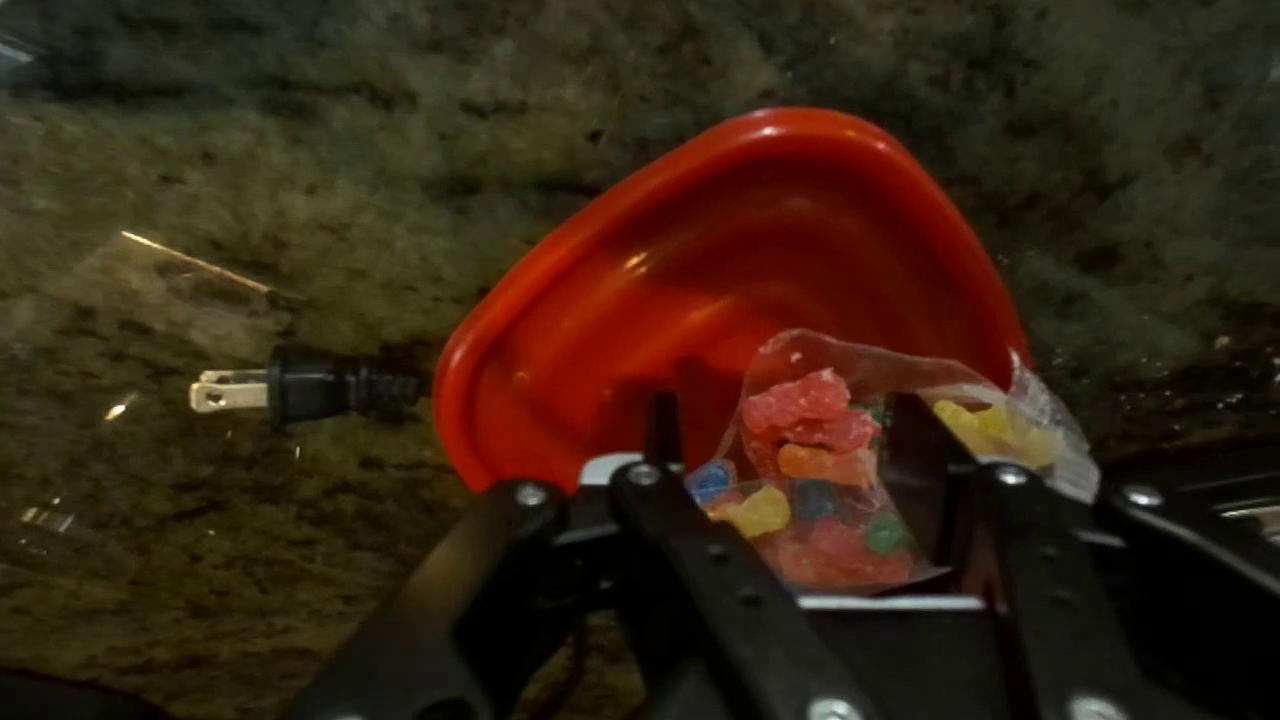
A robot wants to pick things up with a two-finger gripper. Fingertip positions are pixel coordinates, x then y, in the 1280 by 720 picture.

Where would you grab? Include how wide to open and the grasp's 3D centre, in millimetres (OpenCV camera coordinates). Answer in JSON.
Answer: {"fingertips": [[237, 426], [416, 298]], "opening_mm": 70, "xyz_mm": [-88, 1, 201]}

